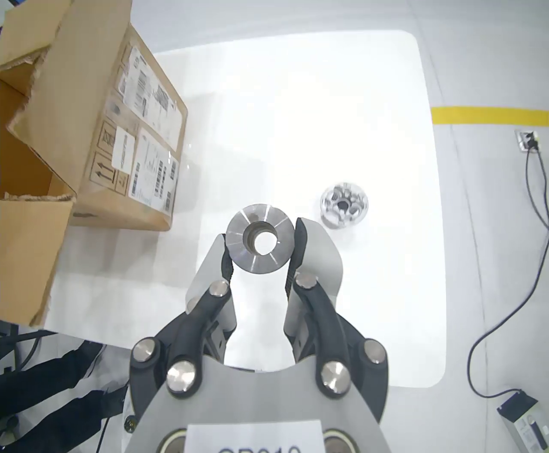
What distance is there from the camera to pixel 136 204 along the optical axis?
27.5cm

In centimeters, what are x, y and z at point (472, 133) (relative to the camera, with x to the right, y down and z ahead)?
(91.6, -41.6, 86.3)

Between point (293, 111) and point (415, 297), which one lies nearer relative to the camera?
point (415, 297)

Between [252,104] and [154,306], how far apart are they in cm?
38.7

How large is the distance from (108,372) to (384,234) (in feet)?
4.36

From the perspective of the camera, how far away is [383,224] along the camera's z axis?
0.987ft

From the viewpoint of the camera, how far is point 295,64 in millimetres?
379

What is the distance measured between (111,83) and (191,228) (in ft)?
0.71

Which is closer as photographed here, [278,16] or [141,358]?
[141,358]

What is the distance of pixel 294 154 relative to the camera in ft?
1.13

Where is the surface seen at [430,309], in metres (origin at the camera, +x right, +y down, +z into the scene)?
(0.216, 0.113, 0.270)

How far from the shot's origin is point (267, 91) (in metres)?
0.38

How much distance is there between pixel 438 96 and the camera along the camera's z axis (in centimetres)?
96.1

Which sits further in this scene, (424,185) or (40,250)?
(424,185)

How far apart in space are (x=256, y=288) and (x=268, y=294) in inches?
0.79

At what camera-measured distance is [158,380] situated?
65 mm

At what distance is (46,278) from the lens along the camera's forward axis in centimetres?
17.5

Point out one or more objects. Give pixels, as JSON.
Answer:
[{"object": "ring", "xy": [239, 254]}]
